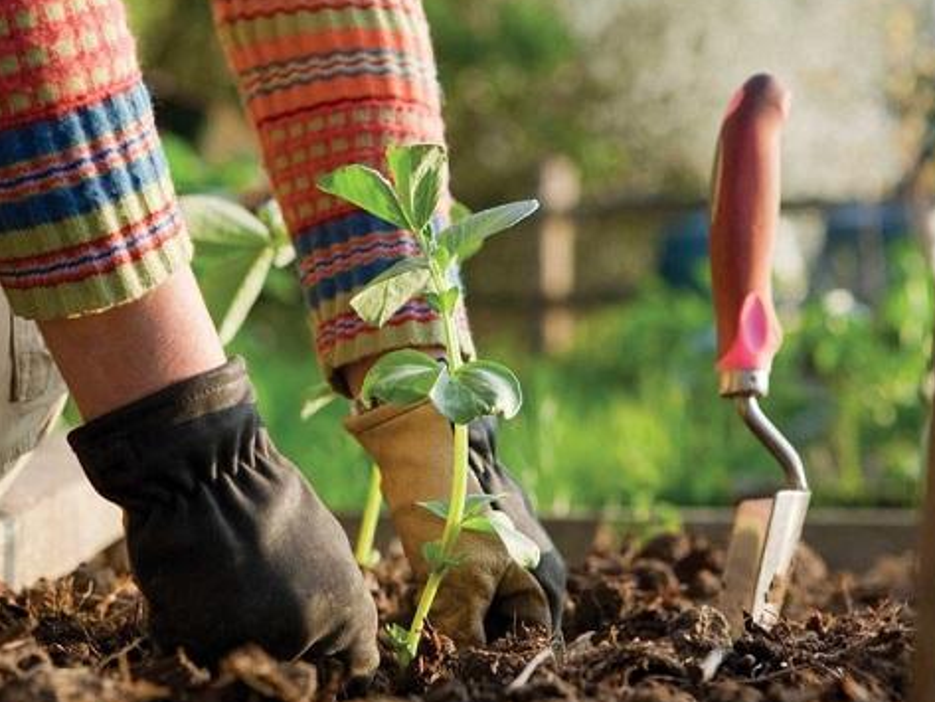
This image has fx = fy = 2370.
> Tell me the distance between the camera and the garden trowel. Use a full sentence.
The picture puts the garden trowel at a depth of 123.7 centimetres.
> Next: the surface at x=277, y=18 or the glove cuff at x=170, y=438, which is closer to the camera? Use a full sentence.
Comparing the surface at x=277, y=18 and the glove cuff at x=170, y=438, the smaller distance from the camera belongs to the glove cuff at x=170, y=438.
> So how far away from us is the surface at x=429, y=665 in this picture? Use a full sentence.
The depth of the surface at x=429, y=665 is 112.0 centimetres.
> Estimate the distance that separates the garden trowel at x=752, y=345 and the surface at x=277, y=18. Use a full sentence.
The real-world distance between the garden trowel at x=752, y=345 and the surface at x=277, y=18 is approximately 30.5 centimetres.
> Is the gardening glove at x=228, y=526 further back in the scene than the surface at x=335, y=319?
No
> Work out how far the surface at x=133, y=374 is from the camera's viewpoint. Use a full sentence.
The estimated depth of the surface at x=133, y=374 from the camera is 104.2 centimetres.
> Estimate the true distance between the surface at x=335, y=319 and the glove cuff at x=170, y=438. Use a full sentence.
The 3D distance between the surface at x=335, y=319 and the glove cuff at x=170, y=438 comes to 20.8 centimetres.
> If I drew a straight line from the surface at x=429, y=665 to the gardening glove at x=228, y=526, how long would it be? Use a full sentence.
The segment joining the surface at x=429, y=665 and the gardening glove at x=228, y=526 has a length of 13.4 centimetres.
